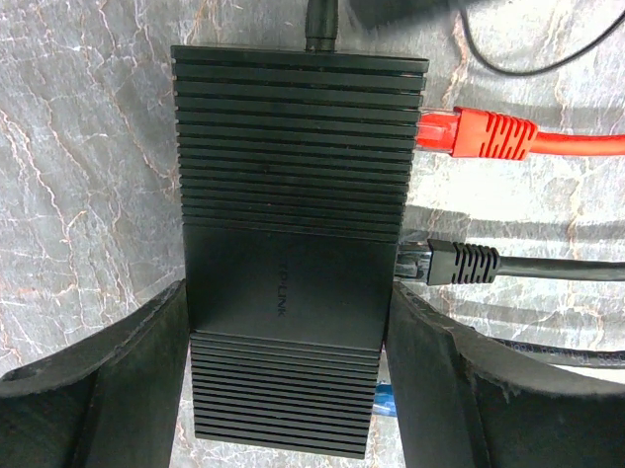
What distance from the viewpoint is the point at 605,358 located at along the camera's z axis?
16.3 cm

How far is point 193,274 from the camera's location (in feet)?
0.44

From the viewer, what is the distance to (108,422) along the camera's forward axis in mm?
75

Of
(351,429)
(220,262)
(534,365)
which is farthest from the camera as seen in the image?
(351,429)

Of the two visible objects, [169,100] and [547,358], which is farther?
[547,358]

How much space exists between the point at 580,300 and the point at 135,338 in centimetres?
15.8

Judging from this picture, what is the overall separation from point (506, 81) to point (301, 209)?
0.08 metres

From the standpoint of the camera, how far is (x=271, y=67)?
10.9 centimetres

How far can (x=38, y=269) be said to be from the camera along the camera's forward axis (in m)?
0.17

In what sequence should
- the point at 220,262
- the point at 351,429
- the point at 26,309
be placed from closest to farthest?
the point at 220,262
the point at 351,429
the point at 26,309

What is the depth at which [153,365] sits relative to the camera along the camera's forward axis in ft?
0.32

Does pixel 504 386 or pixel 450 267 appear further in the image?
pixel 450 267

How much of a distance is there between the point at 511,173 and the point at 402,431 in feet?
0.30

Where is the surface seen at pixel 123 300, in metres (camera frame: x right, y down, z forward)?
(-0.077, 0.027, 0.170)

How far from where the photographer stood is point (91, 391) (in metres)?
0.07

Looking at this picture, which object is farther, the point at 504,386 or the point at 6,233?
the point at 6,233

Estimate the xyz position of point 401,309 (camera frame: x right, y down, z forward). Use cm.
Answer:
(2.5, 2.1, 12.1)

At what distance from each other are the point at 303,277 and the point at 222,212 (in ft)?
0.10

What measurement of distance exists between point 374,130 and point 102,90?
9.1cm

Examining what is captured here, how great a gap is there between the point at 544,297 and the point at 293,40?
130 mm

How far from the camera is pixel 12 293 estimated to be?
0.559 ft

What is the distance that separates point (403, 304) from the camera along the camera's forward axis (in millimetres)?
120

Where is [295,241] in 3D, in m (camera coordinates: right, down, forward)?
(-0.005, 0.002, 0.127)
